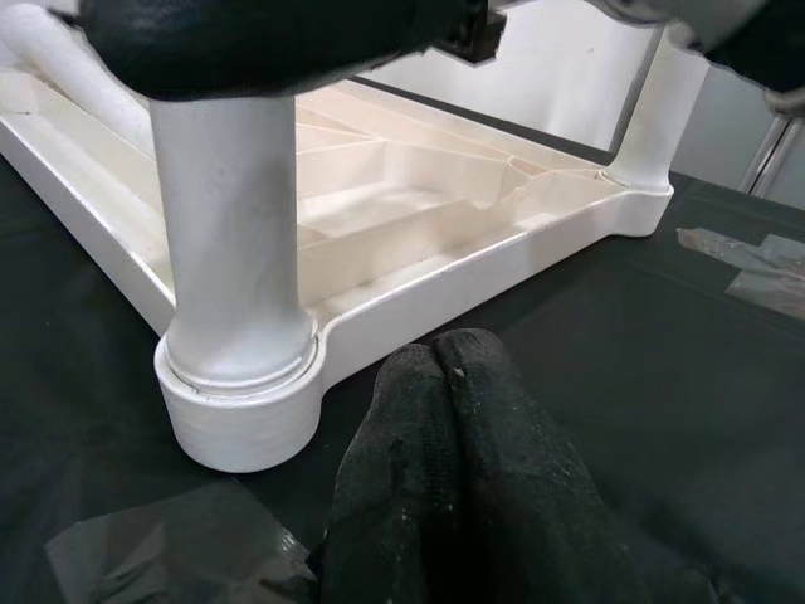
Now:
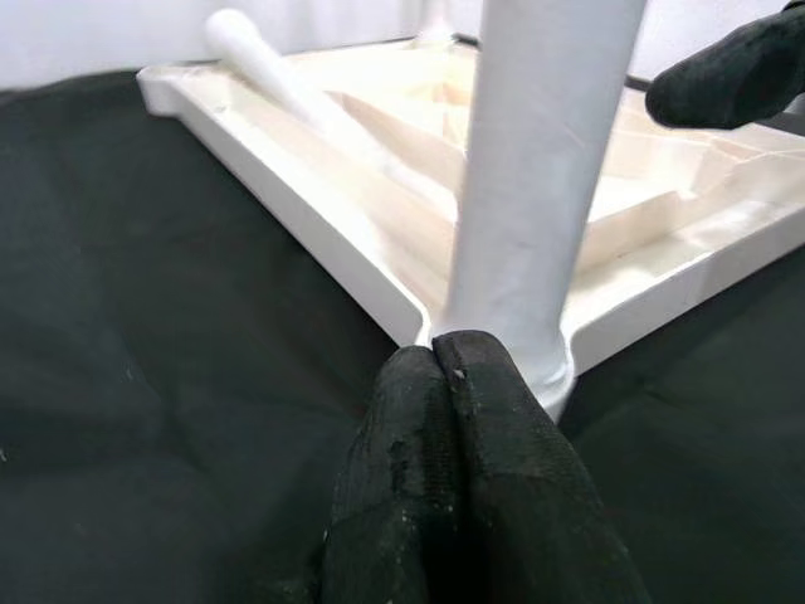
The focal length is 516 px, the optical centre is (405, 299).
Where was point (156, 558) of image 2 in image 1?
out of view
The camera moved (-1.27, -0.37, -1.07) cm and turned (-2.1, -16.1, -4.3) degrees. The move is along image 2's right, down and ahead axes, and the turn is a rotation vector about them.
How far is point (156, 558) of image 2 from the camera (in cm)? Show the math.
Same point in image 1: out of view, so can't triangulate
Depth ≈ 14.1 cm
